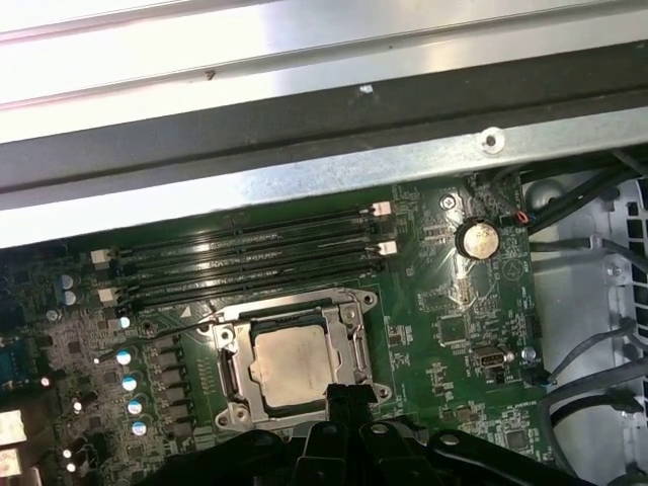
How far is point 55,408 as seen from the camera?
22.7 cm

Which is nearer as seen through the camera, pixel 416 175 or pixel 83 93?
pixel 416 175

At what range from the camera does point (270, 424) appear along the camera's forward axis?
8.90 inches

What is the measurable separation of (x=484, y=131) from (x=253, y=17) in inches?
8.45

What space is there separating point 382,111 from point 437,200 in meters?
0.16

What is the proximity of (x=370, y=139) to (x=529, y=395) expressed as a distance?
0.23m

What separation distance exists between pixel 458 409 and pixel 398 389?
0.04 metres

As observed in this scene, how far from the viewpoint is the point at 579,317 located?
250 millimetres

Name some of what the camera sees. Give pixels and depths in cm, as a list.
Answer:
- cpu (295, 368): 22.4 cm
- green board (446, 294): 23.2 cm

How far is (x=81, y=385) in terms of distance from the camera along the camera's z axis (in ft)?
0.75

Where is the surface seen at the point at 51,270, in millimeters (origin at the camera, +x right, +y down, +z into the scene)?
(-153, 12, 224)

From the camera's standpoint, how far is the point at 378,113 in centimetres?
7.3

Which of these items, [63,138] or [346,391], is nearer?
[63,138]

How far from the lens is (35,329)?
0.743 feet

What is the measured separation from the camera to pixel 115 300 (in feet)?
0.71

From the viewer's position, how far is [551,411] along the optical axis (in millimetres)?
248

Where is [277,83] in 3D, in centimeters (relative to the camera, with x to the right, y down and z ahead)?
(-2.7, -10.1, 24.5)

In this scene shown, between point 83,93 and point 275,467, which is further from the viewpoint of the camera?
point 83,93
